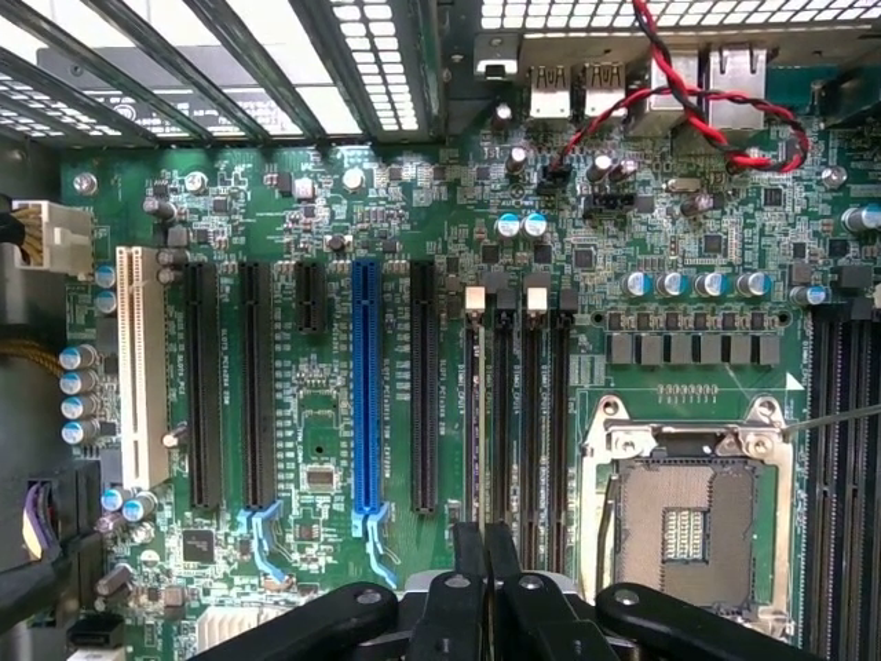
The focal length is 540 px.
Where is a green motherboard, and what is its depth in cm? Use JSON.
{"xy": [530, 340], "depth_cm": 19.7}
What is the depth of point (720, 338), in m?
0.190
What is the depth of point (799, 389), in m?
0.195
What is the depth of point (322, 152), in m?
0.198
